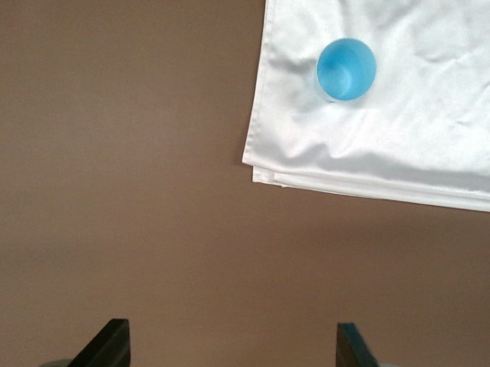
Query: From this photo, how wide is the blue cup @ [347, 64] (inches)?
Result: About 3.2 in.
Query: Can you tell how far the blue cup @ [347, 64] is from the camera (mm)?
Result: That's 502 mm.
